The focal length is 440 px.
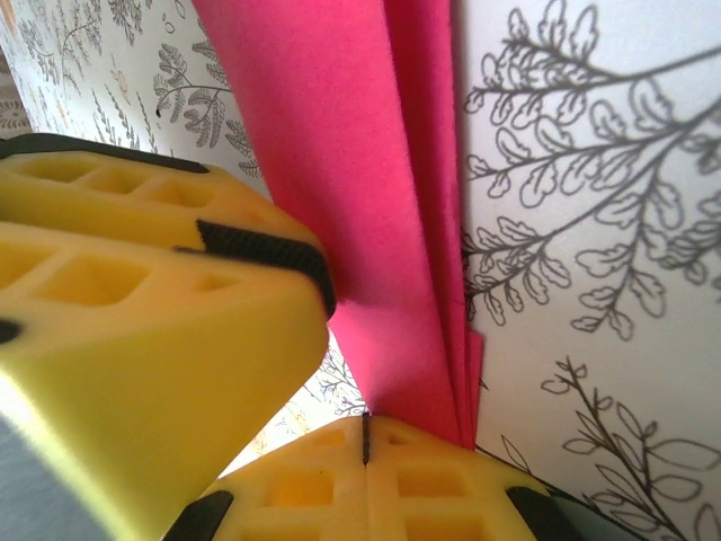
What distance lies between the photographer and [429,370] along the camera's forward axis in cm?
7.0

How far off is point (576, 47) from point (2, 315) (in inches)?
2.51

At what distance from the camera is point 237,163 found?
10.7 cm

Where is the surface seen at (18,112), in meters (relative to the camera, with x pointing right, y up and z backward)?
(-0.440, 0.201, -0.555)

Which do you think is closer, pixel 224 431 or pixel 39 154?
pixel 224 431

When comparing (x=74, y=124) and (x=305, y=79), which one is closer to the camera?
(x=305, y=79)

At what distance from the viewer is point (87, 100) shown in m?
0.216

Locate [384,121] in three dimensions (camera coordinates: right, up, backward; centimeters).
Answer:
(0.3, 1.9, -5.7)

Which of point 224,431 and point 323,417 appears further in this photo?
point 323,417

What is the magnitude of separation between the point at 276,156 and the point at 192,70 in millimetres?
50

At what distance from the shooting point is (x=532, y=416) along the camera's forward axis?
6.1cm

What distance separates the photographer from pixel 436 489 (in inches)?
2.79

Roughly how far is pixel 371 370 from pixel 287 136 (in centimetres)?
4.5

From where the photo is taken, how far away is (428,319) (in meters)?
0.065

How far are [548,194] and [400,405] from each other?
0.049 meters

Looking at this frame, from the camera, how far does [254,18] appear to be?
2.63 inches

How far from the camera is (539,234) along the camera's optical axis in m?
0.051

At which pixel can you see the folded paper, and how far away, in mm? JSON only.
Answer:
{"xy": [361, 169], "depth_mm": 63}
